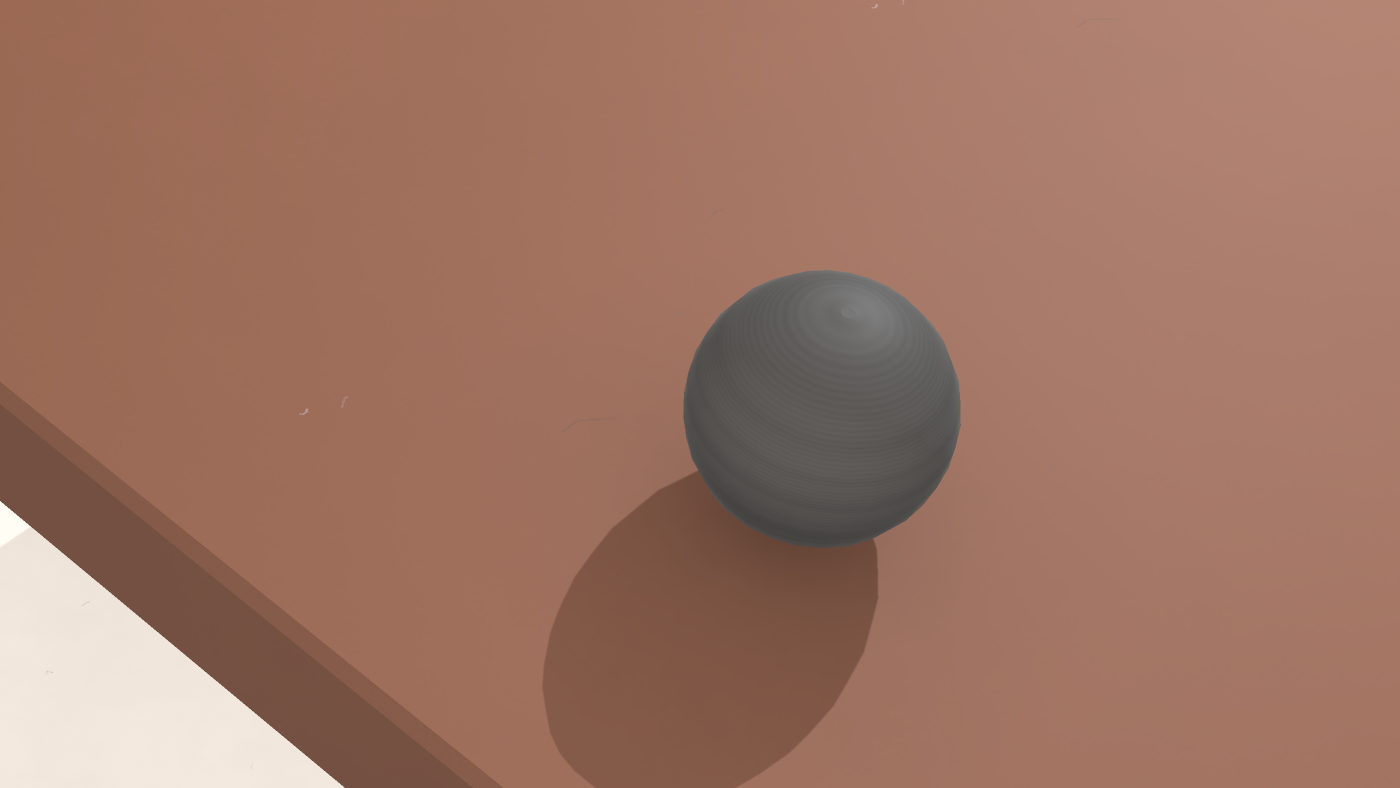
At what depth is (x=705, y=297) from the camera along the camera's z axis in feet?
1.38

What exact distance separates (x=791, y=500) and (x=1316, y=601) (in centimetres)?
9.4

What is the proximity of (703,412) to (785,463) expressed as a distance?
0.02 m

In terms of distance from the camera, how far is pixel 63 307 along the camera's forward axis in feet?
1.31

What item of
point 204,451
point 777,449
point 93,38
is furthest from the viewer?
point 93,38

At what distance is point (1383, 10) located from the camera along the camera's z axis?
0.51 m

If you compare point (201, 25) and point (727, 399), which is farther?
point (201, 25)

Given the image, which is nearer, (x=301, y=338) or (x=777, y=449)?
(x=777, y=449)

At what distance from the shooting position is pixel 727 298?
422 millimetres

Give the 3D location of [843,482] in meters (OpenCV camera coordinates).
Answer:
(0.021, 0.013, 0.360)

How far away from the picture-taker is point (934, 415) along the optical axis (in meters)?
0.36

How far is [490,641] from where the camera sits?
366 millimetres

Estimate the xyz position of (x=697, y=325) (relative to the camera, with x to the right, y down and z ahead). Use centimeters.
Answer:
(0.0, -1.2, 41.7)

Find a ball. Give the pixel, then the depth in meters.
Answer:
(822, 409), 0.357 meters

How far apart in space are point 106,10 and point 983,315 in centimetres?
17.0

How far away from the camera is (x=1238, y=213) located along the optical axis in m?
0.46

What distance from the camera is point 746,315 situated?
14.46 inches

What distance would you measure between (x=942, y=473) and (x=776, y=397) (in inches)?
1.25
